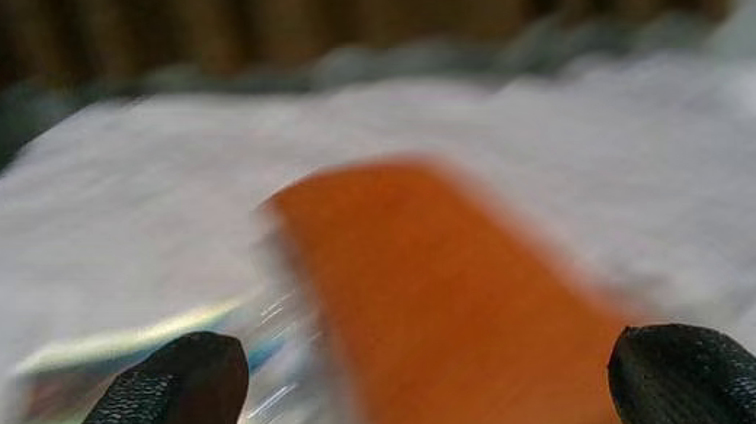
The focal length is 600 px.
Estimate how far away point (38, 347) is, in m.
0.579
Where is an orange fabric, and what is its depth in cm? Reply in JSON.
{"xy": [473, 353], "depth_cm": 38.1}
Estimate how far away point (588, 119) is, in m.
0.922
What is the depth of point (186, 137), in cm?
99.3
